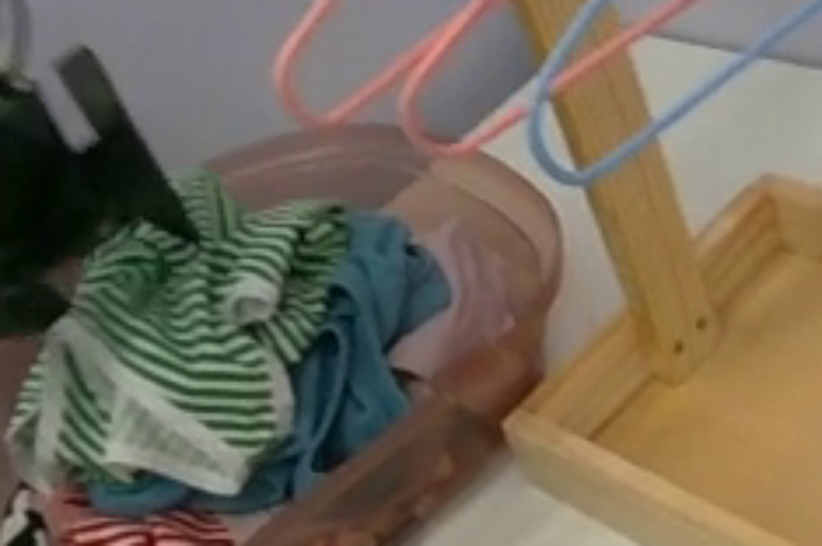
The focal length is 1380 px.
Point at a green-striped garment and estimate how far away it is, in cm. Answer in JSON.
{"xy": [162, 376], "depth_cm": 74.1}
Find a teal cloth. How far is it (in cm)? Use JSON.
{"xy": [390, 288], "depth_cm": 77.7}
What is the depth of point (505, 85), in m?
1.15
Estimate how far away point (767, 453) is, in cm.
74.1
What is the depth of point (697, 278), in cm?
77.6
